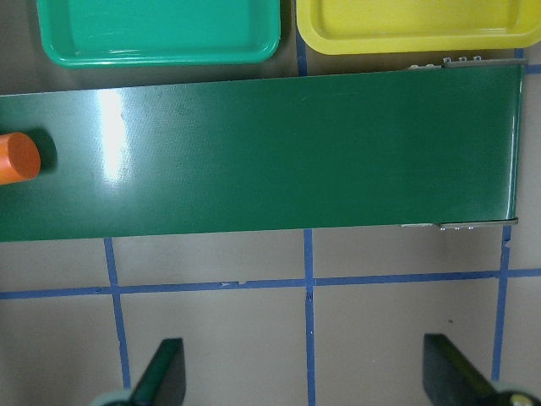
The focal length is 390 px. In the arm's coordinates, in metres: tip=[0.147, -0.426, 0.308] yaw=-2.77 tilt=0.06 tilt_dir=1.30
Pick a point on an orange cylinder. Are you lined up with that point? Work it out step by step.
Orange cylinder: pixel (19, 156)
Where the gripper would land: (294, 225)
Offset right in the image: about -0.258 m
Offset up in the image: about 0.075 m
Image right, in the arm's axes = (cos(yaw), sin(yaw)) = (cos(-2.77), sin(-2.77)) = (-0.932, -0.363)
Image up, in the arm's axes = (-sin(yaw), cos(yaw)) = (0.363, -0.932)
Move = offset right * image right + offset up * image up = -0.258 * (-0.932, -0.363) + 0.075 * (0.363, -0.932) = (0.268, 0.024) m
Goal = tip + move = (0.147, -0.426) + (0.268, 0.024) = (0.415, -0.402) m
Distance to move = sqrt(0.268^2 + 0.024^2) = 0.269 m
Lined up (within 0.02 m)? 0.269 >= 0.02, so no
